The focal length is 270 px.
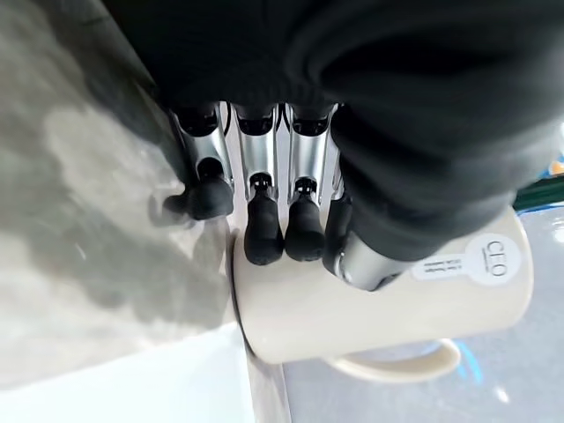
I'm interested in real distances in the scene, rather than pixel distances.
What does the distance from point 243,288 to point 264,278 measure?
1.4cm

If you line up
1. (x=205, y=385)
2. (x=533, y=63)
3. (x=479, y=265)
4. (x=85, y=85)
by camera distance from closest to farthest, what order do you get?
1. (x=533, y=63)
2. (x=85, y=85)
3. (x=205, y=385)
4. (x=479, y=265)

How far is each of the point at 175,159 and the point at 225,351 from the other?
0.291 ft

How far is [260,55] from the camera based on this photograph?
6.6 centimetres

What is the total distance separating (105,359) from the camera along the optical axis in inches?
2.40

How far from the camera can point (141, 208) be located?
81 millimetres

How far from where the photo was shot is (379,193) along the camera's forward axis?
6.8 centimetres

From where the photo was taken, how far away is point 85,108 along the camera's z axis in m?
0.064

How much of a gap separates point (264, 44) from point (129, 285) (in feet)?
0.223

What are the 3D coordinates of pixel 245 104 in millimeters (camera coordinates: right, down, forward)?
(-13, -39, 85)

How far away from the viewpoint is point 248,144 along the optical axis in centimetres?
12.7

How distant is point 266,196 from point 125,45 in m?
0.080

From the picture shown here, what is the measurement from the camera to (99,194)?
2.56 inches

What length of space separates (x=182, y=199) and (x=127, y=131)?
0.035 metres

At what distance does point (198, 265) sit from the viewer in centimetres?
11.7

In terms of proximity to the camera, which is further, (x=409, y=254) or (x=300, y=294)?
(x=300, y=294)

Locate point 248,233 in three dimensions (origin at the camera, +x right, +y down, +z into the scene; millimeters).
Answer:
(-18, 2, 127)

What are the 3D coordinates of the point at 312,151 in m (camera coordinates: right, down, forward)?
(0.012, -0.036, 0.126)

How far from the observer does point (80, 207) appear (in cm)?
5.9

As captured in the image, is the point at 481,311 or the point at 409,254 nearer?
the point at 409,254

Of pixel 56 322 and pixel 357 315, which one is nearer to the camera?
pixel 56 322

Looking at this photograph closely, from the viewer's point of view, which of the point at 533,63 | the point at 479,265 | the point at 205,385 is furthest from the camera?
the point at 479,265

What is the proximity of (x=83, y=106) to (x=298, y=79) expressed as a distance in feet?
0.169
